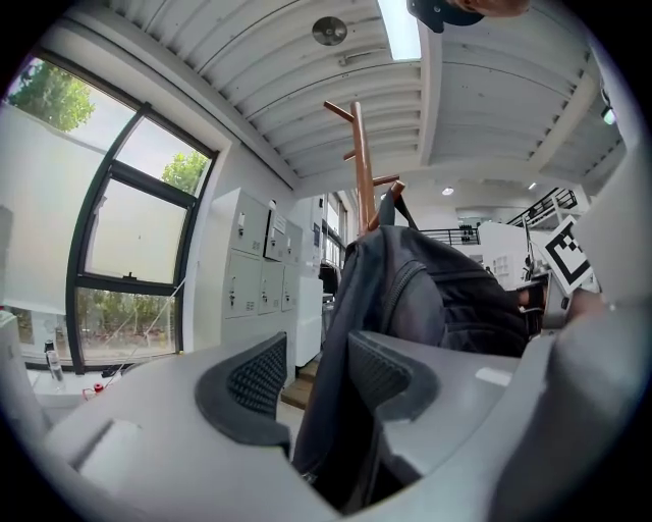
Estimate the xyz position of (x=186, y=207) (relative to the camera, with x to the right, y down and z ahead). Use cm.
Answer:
(-126.4, -47.2, 109.6)

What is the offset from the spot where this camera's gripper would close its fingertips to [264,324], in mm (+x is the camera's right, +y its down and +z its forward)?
(-500, 489, 1047)

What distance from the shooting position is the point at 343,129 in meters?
1.438

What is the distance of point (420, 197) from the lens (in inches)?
212.26

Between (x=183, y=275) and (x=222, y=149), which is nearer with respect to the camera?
(x=183, y=275)

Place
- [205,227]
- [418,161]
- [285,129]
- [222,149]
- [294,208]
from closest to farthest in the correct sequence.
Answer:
[205,227] < [222,149] < [285,129] < [418,161] < [294,208]

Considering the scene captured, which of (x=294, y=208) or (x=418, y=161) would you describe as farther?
(x=294, y=208)

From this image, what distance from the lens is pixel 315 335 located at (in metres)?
1.867

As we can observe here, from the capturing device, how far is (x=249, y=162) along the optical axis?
4.828ft

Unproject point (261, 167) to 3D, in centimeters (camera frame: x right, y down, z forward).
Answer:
(-77.6, -112.3, 165.5)

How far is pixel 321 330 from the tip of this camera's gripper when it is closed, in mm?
2228

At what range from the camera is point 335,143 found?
5.379ft

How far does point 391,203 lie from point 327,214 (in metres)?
4.652

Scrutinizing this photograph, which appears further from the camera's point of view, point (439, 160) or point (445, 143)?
point (439, 160)

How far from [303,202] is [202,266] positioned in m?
2.089

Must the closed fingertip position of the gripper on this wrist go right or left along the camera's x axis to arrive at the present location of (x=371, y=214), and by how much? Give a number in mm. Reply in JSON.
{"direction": "right", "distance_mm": 77}

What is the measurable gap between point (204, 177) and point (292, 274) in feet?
4.507

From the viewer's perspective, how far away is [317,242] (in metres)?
3.235

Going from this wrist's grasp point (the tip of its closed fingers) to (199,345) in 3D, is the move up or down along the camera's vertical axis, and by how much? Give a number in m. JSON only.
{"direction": "down", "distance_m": 0.594}

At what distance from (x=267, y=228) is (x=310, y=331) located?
129.3 cm

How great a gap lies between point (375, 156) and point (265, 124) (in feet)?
4.748

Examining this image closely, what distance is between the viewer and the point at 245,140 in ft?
4.299

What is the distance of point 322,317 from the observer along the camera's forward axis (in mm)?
2178

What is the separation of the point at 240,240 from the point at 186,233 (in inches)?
27.05

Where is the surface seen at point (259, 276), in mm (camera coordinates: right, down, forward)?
(-500, 139, 1124)

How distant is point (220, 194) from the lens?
1.187 m

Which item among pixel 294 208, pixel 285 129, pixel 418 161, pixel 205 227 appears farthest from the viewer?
pixel 294 208
